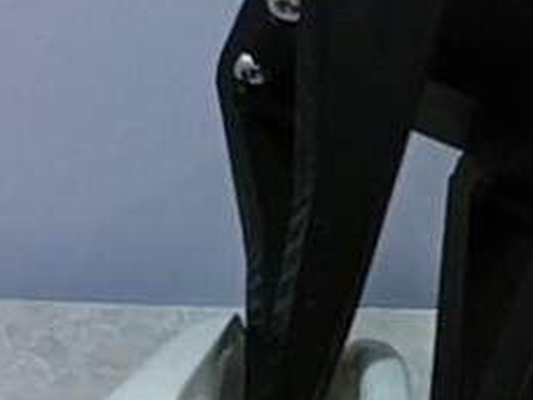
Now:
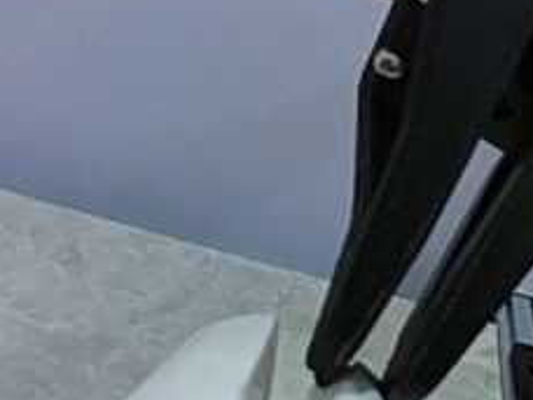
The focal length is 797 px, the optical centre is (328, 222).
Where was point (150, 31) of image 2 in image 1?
[74, 111]
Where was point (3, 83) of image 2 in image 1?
out of view
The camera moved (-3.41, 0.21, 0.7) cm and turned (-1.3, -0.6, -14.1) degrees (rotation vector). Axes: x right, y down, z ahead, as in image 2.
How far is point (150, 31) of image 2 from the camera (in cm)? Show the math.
In image 1: (74, 111)
Lens distortion: too large to triangulate
Depth by eye ≈ 76.6 cm
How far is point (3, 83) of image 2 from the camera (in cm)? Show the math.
In image 1: out of view, so can't triangulate
Depth by eye ≈ 81.1 cm
